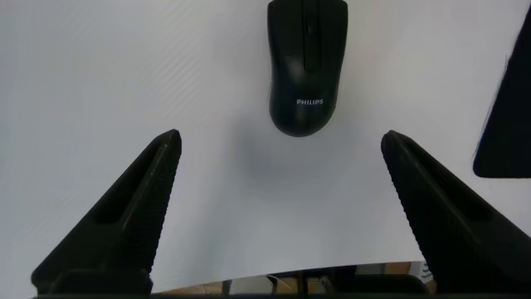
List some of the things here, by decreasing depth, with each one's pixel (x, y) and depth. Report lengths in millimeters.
1. black mouse pad: [504, 148], 263 mm
2. black computer mouse: [307, 38], 187 mm

